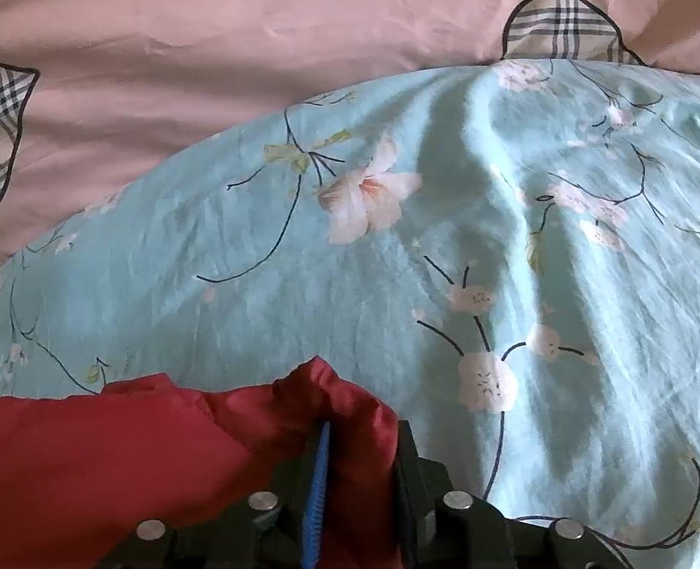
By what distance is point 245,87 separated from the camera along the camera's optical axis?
262mm

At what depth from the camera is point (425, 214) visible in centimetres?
20.7

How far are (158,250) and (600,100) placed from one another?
0.356 metres

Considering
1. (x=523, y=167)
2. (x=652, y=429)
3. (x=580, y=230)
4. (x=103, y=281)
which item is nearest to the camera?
(x=652, y=429)

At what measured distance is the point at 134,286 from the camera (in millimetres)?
244

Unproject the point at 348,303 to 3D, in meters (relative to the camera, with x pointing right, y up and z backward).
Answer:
(-0.001, -0.010, -0.191)

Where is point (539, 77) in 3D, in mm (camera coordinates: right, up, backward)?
(153, 177, -245)

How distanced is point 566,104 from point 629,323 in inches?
7.13

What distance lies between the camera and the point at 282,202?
0.234 meters

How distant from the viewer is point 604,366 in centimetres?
12.8

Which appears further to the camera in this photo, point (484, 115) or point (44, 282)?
point (44, 282)

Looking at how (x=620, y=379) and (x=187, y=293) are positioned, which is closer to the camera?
(x=620, y=379)

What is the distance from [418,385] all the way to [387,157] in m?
0.145

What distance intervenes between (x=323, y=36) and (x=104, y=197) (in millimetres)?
241

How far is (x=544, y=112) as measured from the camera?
226mm

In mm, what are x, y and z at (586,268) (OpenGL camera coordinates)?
(117, 12, -159)

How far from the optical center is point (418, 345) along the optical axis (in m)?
0.166

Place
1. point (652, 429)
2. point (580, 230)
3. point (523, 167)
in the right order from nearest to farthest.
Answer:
point (652, 429)
point (580, 230)
point (523, 167)

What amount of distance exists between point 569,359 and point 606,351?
0.019m

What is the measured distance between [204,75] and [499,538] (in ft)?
1.053

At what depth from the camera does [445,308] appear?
0.172m

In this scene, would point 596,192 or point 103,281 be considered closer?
point 596,192

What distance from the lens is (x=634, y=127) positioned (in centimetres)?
20.7
